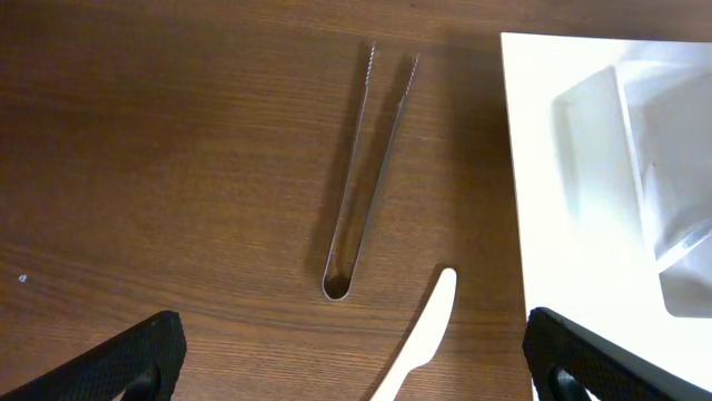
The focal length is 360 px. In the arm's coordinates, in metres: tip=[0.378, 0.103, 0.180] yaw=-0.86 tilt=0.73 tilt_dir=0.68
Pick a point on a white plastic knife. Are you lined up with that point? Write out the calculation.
White plastic knife: pixel (423, 328)
Spot straight below the gripper: (349, 312)
Gap right in the picture: about 0.057 m
Gap up in the picture: about -0.012 m
Picture right, in the arm's axes = (cos(yaw), sin(yaw)) = (cos(-0.86), sin(-0.86)) = (0.652, -0.758)
Picture up, in the arm's axes = (-sin(yaw), cos(yaw)) = (0.758, 0.652)
Move = gap right * picture right + gap up * picture up = 0.057 * (0.652, -0.758) + (-0.012) * (0.758, 0.652) = (0.028, -0.051) m
Target = tip + move = (0.378, 0.103) + (0.028, -0.051) = (0.406, 0.052) m
Distance to move = sqrt(0.028^2 + (-0.051)^2) = 0.058 m
Lined up (within 0.02 m)? 0.058 >= 0.02, so no
